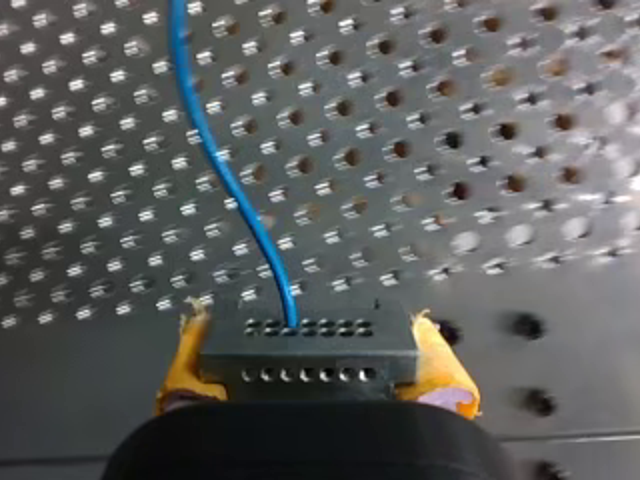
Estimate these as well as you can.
Say the depth of the spot at column 605, row 443.
Answer: Approximately 232 millimetres.
If I'm looking through this camera, how far away is the spot at column 153, row 157?
Answer: Approximately 257 millimetres.
Tell me which of the spot at column 101, row 245 and the spot at column 567, row 203 is more distant from the lens.
Answer: The spot at column 101, row 245.
Length of the straight line joining the spot at column 511, row 157 and the spot at column 413, row 25?
Answer: Approximately 62 millimetres.
